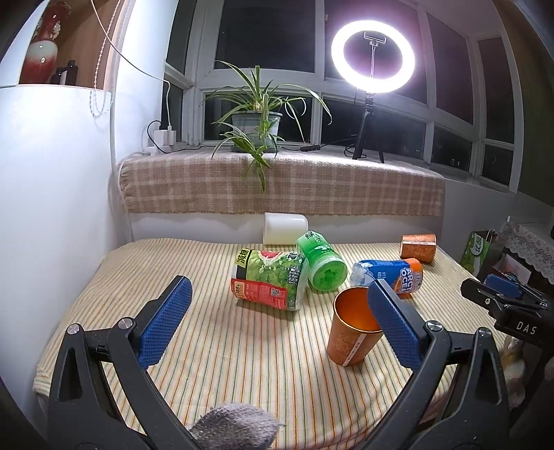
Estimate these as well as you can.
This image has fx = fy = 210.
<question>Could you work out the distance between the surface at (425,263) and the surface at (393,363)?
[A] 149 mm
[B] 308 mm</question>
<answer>[B]</answer>
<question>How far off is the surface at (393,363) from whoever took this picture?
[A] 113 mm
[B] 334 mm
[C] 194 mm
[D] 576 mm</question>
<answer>[C]</answer>
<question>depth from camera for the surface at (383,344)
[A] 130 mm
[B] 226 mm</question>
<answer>[B]</answer>
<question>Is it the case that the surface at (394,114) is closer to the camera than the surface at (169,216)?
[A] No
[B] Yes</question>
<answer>[A]</answer>
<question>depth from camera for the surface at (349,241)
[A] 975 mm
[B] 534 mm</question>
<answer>[B]</answer>
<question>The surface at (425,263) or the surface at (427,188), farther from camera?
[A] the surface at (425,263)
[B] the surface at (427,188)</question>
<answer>[B]</answer>
